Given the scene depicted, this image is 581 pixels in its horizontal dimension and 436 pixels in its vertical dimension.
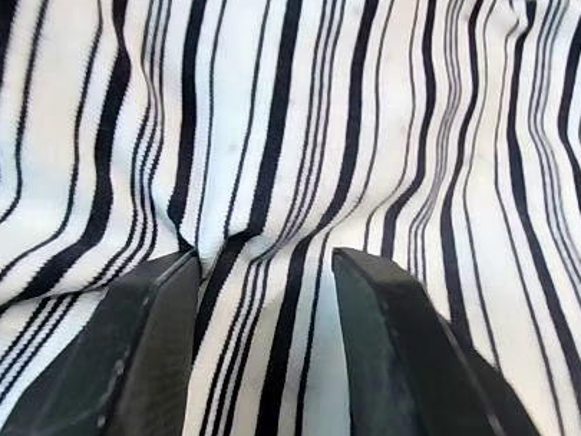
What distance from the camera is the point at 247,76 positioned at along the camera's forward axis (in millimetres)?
113

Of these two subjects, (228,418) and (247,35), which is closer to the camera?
(228,418)

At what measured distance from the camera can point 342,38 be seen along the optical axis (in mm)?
125

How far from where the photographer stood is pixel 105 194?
0.319 ft

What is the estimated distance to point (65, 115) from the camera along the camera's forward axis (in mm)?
97

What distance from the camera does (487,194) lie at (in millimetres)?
132

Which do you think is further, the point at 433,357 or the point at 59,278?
the point at 59,278

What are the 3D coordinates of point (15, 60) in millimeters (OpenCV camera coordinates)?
(-59, -34, 92)

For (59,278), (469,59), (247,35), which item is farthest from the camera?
(469,59)

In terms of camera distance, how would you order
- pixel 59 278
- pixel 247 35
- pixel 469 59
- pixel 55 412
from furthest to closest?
pixel 469 59 → pixel 247 35 → pixel 59 278 → pixel 55 412

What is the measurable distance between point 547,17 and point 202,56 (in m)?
0.126

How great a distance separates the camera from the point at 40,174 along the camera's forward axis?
93 millimetres

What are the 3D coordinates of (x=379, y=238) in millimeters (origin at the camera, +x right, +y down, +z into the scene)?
(23, 5, 113)

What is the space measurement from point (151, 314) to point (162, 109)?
5.9cm

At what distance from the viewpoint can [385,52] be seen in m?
0.129

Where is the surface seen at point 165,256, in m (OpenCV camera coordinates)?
(-0.026, 0.008, 0.090)

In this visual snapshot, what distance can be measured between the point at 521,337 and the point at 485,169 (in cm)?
5.3

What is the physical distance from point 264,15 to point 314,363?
0.090m

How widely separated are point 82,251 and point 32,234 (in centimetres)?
1.0

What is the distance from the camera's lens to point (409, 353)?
0.206 ft

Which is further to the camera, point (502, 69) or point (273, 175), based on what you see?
point (502, 69)

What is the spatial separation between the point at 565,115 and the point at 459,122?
4.1cm

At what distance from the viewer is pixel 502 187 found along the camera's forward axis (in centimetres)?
13.4
